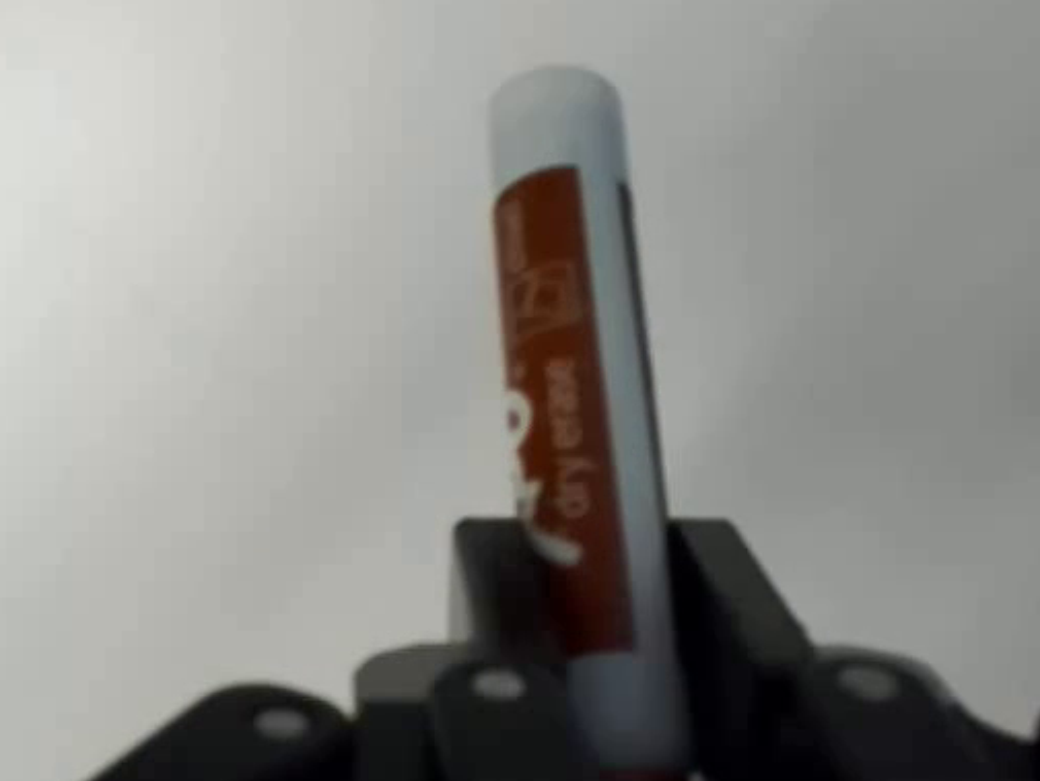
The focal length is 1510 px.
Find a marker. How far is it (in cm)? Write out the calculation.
Location: (581, 425)
Edges: (520, 520), (663, 502)
Apparent size = √((663 - 520)² + (520 - 502)²) = 144 px
Physical size ≈ 1.5 cm
Distance from the camera = focal length · physical size / apparent size = 1510 · 1.5 / 144 = 15.7 cm
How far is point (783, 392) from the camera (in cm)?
34.3
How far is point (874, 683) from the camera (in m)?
0.127
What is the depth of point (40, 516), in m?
0.368
